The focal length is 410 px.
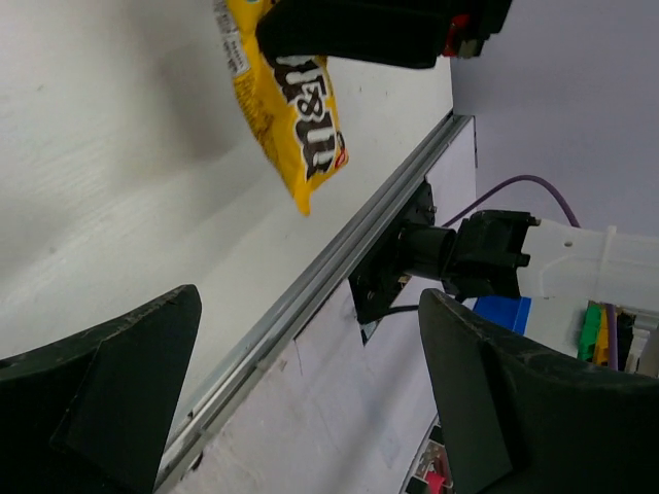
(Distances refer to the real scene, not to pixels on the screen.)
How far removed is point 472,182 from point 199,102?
0.569 metres

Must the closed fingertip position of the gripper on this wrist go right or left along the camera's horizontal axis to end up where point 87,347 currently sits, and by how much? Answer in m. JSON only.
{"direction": "left", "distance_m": 0.047}

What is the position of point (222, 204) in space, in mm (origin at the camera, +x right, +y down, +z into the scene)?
(-65, -31, 268)

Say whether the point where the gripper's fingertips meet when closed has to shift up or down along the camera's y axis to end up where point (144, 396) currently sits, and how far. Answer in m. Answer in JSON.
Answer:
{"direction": "down", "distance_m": 0.022}

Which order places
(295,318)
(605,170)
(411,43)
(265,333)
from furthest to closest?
1. (605,170)
2. (295,318)
3. (265,333)
4. (411,43)

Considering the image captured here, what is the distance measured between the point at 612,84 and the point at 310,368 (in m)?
0.521

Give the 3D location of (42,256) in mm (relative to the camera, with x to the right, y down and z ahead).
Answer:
(-130, 3, 186)

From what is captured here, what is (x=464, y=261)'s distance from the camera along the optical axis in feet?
1.311

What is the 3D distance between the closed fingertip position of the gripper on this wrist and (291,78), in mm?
113

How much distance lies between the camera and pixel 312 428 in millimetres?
409

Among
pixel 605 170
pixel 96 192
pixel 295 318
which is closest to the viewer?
pixel 96 192

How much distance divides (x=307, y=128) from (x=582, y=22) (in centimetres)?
48.3

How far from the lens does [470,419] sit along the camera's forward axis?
0.098 meters

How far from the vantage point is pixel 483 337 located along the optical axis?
0.309 ft

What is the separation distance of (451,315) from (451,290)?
1.104 feet

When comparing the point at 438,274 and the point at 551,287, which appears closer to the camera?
the point at 551,287

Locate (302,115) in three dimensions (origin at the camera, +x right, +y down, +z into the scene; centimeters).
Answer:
(-1.0, -6.9, 20.5)

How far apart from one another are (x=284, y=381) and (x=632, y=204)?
57.5 cm

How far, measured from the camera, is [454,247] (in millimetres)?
418

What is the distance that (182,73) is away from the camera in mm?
228

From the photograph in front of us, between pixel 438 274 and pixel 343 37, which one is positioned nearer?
pixel 343 37

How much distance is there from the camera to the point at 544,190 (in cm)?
65.6

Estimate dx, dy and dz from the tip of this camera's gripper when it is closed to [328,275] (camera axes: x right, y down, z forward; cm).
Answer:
(1.2, 0.6, 23.6)

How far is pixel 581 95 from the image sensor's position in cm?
54.0

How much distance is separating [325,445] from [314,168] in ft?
1.115

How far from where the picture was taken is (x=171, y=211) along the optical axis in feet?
0.780

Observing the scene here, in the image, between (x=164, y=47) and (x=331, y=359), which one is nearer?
(x=164, y=47)
